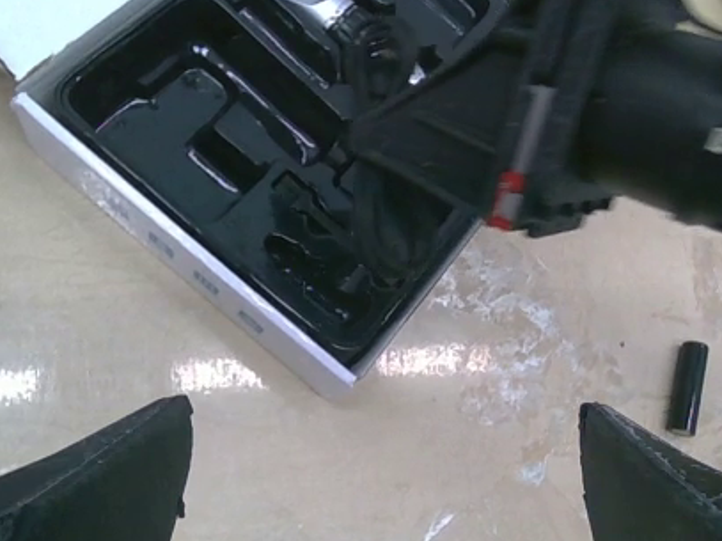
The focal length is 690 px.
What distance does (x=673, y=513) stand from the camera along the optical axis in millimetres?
90

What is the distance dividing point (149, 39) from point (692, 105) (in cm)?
28.5

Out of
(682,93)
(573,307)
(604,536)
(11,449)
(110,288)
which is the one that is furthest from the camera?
(573,307)

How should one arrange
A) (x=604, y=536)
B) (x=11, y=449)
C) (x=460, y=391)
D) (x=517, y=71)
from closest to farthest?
(x=604, y=536), (x=517, y=71), (x=11, y=449), (x=460, y=391)

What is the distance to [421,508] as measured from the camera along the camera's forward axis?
1.288 feet

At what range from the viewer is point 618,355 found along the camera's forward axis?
46.1 centimetres

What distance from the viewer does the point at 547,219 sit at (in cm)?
23.0

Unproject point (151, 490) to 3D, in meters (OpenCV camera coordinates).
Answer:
(-0.038, 0.040, 0.127)

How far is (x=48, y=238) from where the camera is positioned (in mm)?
375

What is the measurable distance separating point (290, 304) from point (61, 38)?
0.165 m

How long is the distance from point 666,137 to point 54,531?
0.186 metres

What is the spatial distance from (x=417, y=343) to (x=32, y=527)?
0.341 meters

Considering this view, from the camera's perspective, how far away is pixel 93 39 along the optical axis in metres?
0.351

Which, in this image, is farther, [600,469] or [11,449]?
[11,449]

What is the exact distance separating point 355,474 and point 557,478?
13.3cm

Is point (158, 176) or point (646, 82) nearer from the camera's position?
point (646, 82)

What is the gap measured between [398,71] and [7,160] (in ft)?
0.718

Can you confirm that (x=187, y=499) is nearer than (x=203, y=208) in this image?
Yes

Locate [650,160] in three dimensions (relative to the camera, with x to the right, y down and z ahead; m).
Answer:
(0.089, -0.034, 0.207)

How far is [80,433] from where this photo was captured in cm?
35.4

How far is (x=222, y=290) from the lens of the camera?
35.2 centimetres

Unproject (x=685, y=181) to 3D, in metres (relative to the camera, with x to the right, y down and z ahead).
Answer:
(0.098, -0.027, 0.202)

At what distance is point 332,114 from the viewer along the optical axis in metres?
0.390
